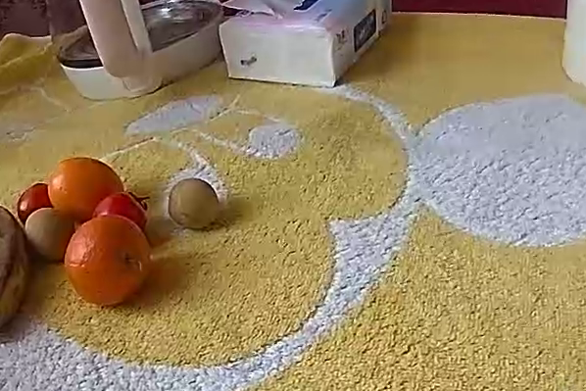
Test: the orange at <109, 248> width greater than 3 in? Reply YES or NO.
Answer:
NO.
